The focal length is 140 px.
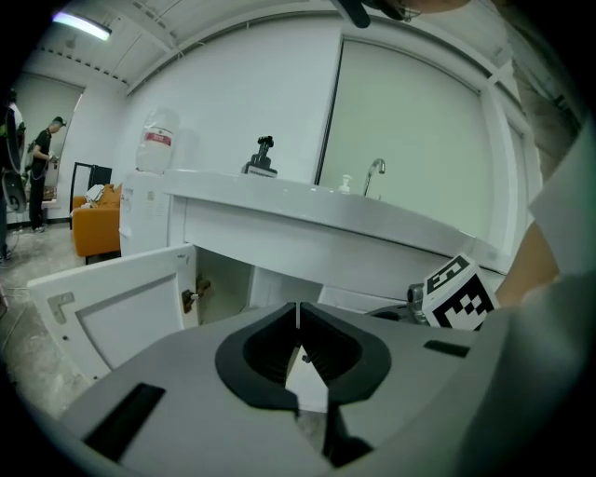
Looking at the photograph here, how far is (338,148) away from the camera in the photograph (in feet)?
2.637

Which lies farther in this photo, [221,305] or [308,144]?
[308,144]

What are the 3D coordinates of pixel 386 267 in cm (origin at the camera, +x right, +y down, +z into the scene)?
(14.4, 5.0, 20.3)

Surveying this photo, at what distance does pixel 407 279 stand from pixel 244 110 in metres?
1.165

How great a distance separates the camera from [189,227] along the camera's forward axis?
24.9 centimetres

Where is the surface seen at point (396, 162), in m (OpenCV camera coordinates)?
(0.647, -0.491, 0.754)

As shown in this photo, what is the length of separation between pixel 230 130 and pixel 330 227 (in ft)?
3.220

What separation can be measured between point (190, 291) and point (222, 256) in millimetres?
171

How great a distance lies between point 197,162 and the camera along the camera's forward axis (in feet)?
2.598

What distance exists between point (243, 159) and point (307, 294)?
878 millimetres

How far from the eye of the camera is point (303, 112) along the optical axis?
655mm

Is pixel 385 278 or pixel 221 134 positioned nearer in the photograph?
pixel 385 278

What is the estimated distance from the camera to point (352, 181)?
81.5 centimetres

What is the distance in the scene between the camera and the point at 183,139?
0.797 meters

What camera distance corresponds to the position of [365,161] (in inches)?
31.01

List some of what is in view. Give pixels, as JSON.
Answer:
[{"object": "door", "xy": [121, 312]}, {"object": "orange sofa", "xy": [93, 228]}]

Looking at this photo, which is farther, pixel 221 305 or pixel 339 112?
pixel 339 112

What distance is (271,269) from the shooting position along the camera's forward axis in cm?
23.3
